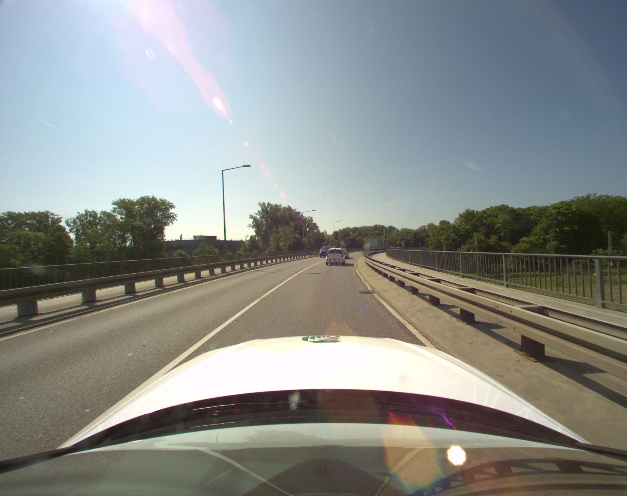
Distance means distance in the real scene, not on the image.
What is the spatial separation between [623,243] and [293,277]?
107 metres

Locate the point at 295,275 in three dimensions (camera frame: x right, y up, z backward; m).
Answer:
(-1.27, -1.57, -13.09)

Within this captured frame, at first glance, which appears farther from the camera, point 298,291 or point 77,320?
point 298,291

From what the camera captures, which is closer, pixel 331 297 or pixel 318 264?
pixel 331 297

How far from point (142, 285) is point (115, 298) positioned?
282cm

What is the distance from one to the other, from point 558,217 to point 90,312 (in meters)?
110

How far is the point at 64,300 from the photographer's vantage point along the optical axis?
688 centimetres

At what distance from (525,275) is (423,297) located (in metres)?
2.72

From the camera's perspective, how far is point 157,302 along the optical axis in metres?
6.84

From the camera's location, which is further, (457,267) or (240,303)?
(457,267)

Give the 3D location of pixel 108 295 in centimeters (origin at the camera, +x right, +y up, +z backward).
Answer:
(-666, -153, -746)

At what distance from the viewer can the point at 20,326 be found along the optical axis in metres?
4.57

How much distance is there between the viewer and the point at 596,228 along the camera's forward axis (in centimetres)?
7340

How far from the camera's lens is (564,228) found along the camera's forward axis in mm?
74010

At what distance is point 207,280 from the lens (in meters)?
11.3

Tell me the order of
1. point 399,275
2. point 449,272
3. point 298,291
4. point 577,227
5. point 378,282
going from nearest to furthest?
1. point 399,275
2. point 298,291
3. point 378,282
4. point 449,272
5. point 577,227

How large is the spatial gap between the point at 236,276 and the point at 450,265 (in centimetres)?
1043

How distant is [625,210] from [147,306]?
417 ft

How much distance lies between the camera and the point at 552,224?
252ft

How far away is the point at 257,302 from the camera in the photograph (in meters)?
6.56

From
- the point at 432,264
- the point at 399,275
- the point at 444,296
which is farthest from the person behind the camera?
the point at 432,264

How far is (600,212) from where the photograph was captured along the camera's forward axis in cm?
7735

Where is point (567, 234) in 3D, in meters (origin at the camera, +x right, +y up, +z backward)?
(82.17, 3.93, -77.22)
